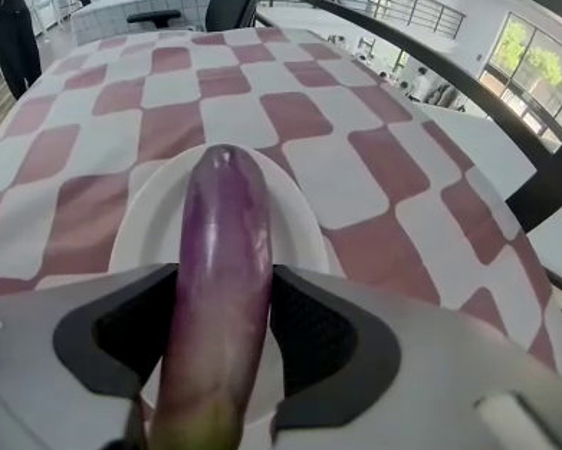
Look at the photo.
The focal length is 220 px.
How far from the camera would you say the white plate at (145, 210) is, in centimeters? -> 12.9 cm
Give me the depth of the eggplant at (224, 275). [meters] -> 0.086 m
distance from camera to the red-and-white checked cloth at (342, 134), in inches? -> 8.7 in
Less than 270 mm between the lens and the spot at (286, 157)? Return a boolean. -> true
